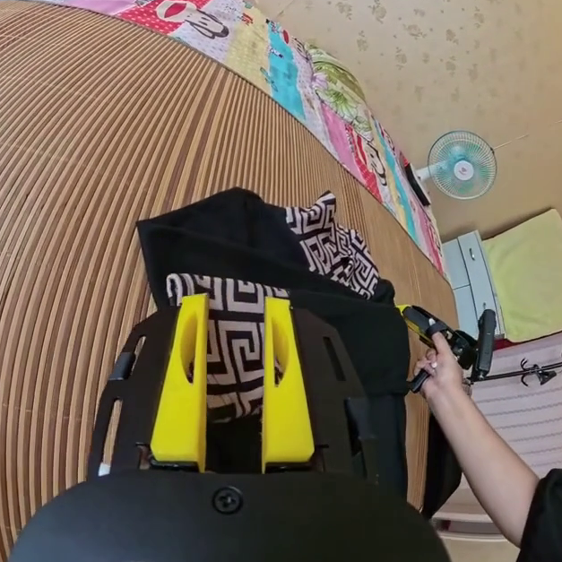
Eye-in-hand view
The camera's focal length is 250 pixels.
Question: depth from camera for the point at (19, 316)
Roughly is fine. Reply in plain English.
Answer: The point at (19, 316) appears at a camera distance of 10 centimetres.

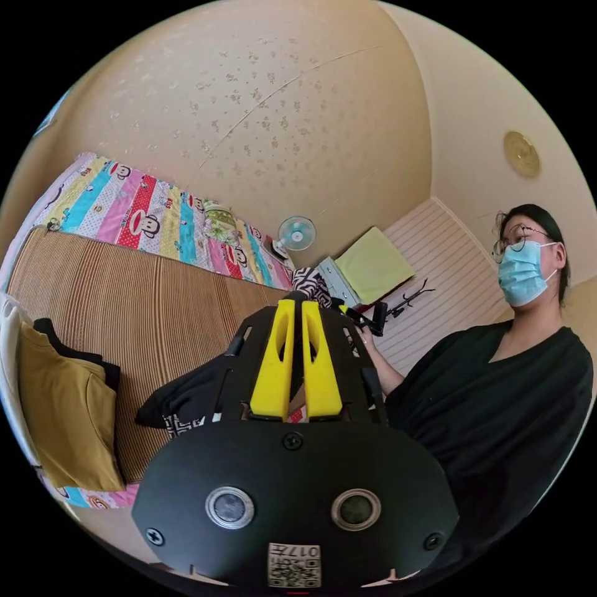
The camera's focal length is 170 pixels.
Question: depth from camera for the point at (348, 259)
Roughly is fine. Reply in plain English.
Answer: The point at (348, 259) appears at a camera distance of 263 centimetres.

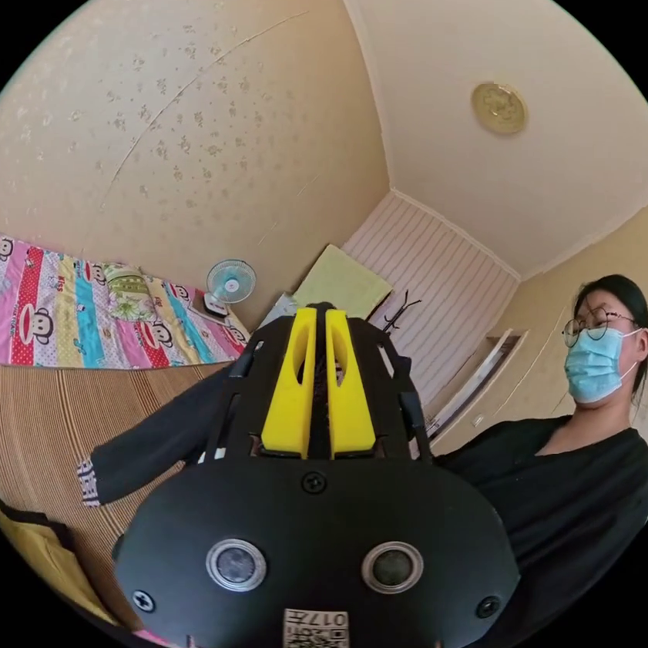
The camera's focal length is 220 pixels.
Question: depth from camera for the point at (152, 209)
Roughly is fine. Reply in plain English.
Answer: The point at (152, 209) appears at a camera distance of 92 centimetres.

